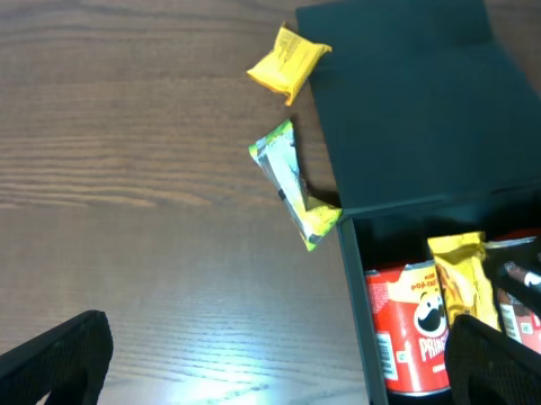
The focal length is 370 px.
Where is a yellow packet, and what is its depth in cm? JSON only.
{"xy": [281, 72], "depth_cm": 37.2}
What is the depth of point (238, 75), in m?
0.400
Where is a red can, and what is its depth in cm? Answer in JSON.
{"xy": [404, 288], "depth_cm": 29.5}
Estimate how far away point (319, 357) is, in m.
0.361
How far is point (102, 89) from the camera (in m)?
0.410
